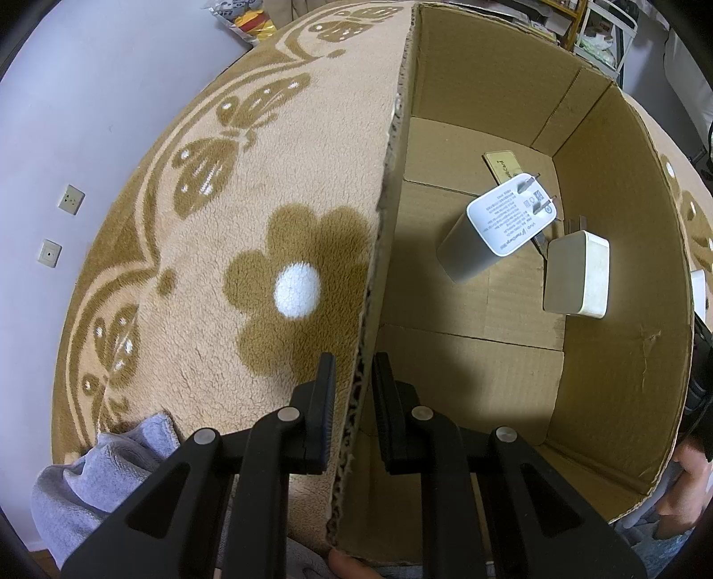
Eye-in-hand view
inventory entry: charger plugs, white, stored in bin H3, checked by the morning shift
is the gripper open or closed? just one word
open
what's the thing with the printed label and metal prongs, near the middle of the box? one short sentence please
it's a white plug-in power adapter.
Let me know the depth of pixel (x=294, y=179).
7.6 inches
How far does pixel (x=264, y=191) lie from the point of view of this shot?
7.7 inches
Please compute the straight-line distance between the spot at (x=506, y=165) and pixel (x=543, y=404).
6.9 inches
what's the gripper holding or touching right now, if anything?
nothing that i can see
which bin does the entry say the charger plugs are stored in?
bin H3
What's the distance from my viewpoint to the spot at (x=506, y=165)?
6.8 inches
